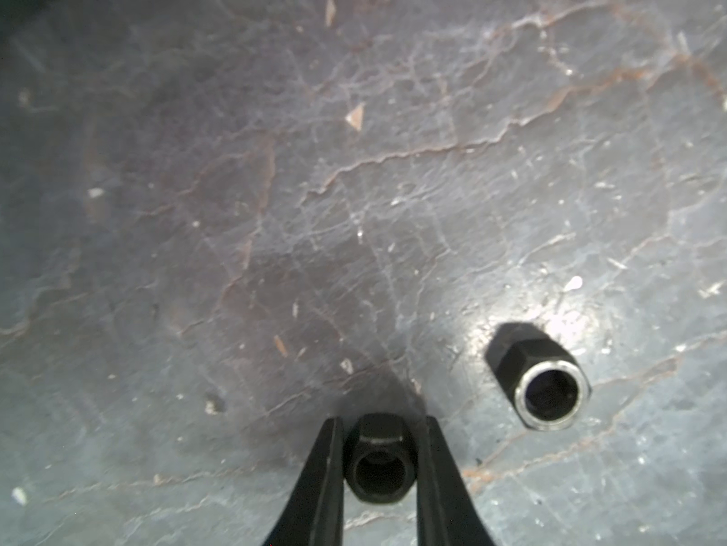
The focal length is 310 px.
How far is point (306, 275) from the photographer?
0.091 meters

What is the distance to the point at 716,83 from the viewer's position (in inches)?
2.84

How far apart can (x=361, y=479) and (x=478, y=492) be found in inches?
1.77

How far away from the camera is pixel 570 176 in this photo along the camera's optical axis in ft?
0.261

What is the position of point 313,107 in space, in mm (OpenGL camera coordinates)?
(-13, 41, -81)

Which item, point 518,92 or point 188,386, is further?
point 188,386

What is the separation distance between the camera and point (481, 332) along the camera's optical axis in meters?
0.091

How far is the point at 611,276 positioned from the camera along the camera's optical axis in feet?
0.277

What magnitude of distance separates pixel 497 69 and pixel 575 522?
5.38 inches

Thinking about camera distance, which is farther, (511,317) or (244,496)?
(244,496)

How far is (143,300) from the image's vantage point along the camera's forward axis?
96 millimetres

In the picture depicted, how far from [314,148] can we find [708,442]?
0.489ft

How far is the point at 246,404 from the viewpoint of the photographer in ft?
0.333

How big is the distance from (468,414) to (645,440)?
5.8 centimetres

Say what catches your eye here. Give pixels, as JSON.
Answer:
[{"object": "black nut", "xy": [379, 472]}]

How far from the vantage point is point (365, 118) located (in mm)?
80

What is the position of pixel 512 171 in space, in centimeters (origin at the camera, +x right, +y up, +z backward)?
(4.1, 2.6, -8.0)
